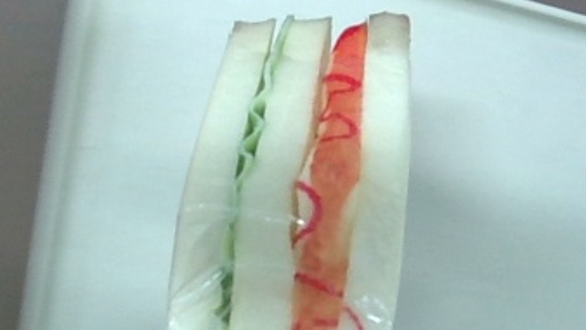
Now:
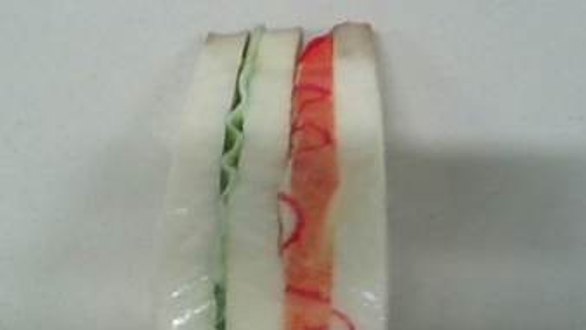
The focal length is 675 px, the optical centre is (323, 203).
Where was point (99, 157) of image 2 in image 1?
hidden
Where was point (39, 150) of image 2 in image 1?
hidden
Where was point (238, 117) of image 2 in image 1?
moved
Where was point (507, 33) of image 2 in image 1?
out of view
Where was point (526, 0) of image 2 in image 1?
out of view
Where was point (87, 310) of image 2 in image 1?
out of view
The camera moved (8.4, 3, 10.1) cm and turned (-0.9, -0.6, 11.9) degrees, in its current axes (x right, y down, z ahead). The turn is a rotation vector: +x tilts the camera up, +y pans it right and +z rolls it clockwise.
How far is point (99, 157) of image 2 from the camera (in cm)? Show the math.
In image 1: hidden, so can't triangulate
Estimated depth ≈ 19.8 cm
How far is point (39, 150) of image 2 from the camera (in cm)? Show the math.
In image 1: hidden, so can't triangulate
Estimated depth ≈ 19.7 cm
